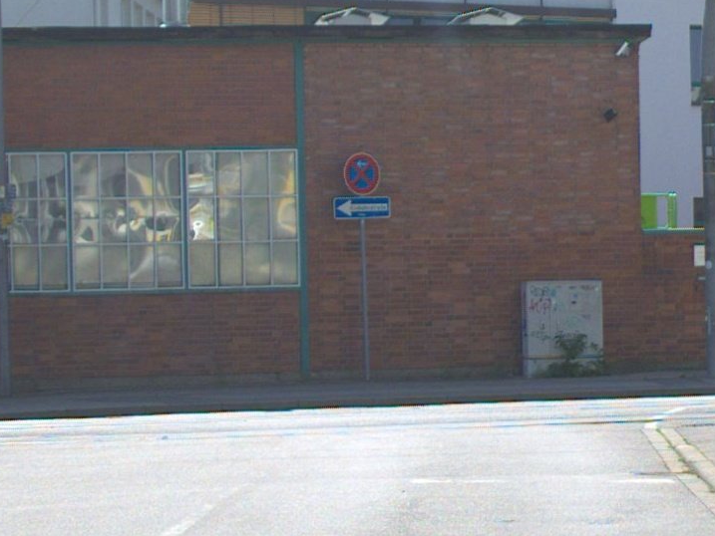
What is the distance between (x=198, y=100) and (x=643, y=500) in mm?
27474

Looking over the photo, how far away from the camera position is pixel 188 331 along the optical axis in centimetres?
4877

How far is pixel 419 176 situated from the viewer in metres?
49.3

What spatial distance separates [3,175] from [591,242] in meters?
8.52

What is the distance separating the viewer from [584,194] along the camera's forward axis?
49.7m

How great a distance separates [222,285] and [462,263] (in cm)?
349

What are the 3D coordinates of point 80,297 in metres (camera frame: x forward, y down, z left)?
(48.52, 0.42, 3.90)

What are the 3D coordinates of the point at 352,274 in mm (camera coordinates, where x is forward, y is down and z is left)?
(49132, 95, 70)

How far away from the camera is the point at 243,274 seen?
160 feet

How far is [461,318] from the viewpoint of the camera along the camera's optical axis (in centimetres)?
4939

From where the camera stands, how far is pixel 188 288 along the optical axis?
48.8m

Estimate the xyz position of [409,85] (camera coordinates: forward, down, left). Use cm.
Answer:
(4925, -262, -74)

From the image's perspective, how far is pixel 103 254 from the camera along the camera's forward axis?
4854 centimetres

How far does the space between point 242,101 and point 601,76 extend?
207 inches

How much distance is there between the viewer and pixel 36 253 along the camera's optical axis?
47993 mm

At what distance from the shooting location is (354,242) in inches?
1935

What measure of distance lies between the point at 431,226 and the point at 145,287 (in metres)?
4.22

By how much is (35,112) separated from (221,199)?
290 centimetres
